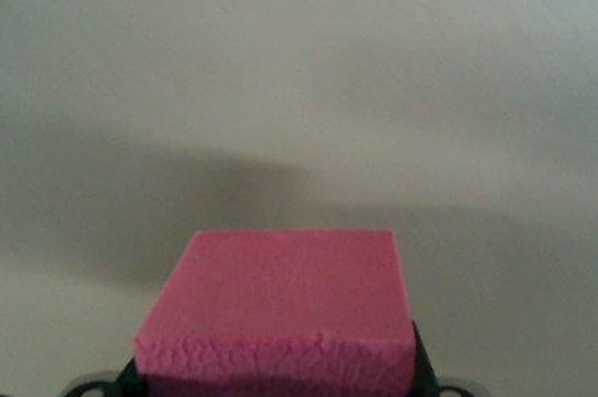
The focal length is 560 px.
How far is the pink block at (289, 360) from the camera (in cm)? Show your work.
Physical span ≈ 5.9 cm
Opposite edges: (136, 360), (412, 360)
Apparent span = 412 − 136 = 276 px
Depth = focal length × physical span ÷ apparent span = 560 × 5.9 ÷ 276 = 12.0 cm
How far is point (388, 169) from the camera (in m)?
0.227
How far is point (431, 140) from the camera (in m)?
0.222
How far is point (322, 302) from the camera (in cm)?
12.8
